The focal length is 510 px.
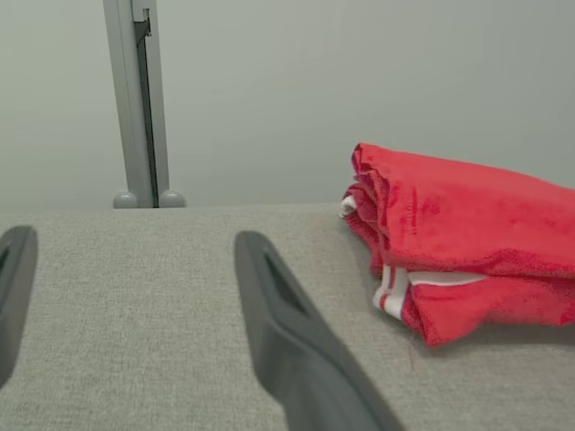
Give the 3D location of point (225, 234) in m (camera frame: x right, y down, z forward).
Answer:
(-0.050, 0.014, 0.415)

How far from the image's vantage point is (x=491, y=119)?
2.462 ft

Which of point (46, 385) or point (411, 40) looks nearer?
point (46, 385)

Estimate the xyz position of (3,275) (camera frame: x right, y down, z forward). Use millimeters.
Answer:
(-51, 11, 82)

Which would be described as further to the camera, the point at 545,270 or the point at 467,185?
the point at 467,185

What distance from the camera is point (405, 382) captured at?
0.279m

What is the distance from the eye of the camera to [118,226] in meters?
0.419

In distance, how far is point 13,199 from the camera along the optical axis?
0.723 metres

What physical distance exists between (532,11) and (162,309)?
0.602m

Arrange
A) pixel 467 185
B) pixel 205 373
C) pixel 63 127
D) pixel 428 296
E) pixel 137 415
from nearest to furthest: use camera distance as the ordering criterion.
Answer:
pixel 137 415, pixel 205 373, pixel 428 296, pixel 467 185, pixel 63 127

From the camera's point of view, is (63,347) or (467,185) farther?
(467,185)

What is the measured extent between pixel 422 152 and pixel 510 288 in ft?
1.587

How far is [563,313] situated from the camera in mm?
304

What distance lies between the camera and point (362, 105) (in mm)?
720

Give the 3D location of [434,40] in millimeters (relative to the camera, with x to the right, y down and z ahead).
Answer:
(174, -217, 691)

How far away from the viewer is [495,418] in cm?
26.7

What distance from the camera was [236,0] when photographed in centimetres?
63.5

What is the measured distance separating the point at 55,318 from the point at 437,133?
23.38 inches

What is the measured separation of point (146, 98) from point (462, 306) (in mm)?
544

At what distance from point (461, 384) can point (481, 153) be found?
1.775ft

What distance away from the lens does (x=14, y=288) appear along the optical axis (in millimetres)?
82

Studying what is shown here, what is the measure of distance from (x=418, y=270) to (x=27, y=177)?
62.1 centimetres

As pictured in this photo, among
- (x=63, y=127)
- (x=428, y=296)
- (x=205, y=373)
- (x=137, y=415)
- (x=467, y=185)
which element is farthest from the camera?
(x=63, y=127)
